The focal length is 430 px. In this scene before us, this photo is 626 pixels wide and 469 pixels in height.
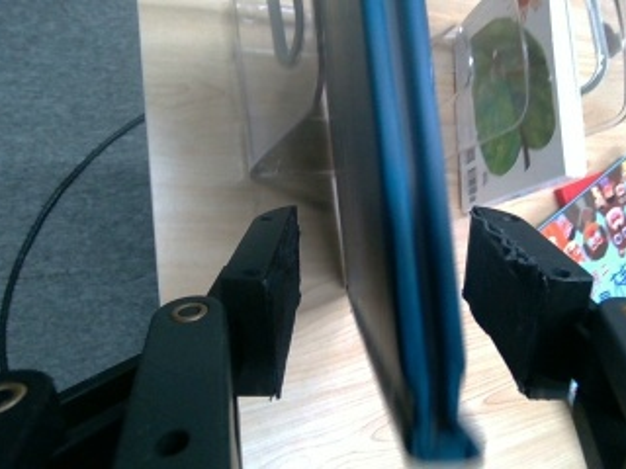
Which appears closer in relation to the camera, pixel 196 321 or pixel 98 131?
pixel 196 321

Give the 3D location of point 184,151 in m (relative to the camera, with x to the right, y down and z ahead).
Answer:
(-0.090, -0.059, 0.309)

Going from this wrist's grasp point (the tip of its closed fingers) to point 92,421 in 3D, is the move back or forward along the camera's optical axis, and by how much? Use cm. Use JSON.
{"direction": "back", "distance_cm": 4.6}

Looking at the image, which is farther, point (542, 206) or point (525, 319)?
point (542, 206)

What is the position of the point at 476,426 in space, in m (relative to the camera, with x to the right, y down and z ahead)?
(0.147, 0.173, 0.369)

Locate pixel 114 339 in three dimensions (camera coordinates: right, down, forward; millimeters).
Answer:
(-384, 204, 852)

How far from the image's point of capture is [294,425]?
31.1cm

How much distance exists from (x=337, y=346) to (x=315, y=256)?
0.072 meters

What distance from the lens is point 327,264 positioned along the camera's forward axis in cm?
33.7

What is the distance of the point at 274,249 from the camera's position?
0.087 m

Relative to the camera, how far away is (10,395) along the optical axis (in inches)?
2.24

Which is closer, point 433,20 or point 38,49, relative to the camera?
point 433,20

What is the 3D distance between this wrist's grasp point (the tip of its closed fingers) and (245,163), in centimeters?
23.0

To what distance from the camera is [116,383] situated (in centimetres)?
7.0

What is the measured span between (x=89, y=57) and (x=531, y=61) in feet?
2.958

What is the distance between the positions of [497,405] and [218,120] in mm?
347

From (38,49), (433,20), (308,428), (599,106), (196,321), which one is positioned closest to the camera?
(196,321)

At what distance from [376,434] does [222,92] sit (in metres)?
0.291

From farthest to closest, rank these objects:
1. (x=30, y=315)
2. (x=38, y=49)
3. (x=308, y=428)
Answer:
(x=38, y=49) > (x=30, y=315) > (x=308, y=428)

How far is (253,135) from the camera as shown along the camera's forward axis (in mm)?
327

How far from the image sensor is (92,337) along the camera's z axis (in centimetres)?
84.1

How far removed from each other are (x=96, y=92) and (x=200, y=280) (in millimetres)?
772

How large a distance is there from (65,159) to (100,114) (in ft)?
0.380

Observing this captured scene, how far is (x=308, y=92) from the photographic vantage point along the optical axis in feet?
1.141

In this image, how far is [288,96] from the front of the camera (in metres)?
0.343

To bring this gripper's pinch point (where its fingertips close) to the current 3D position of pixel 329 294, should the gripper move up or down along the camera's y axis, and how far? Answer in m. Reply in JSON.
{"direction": "down", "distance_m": 0.045}

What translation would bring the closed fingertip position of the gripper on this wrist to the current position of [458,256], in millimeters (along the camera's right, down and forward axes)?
(117, 19, 272)
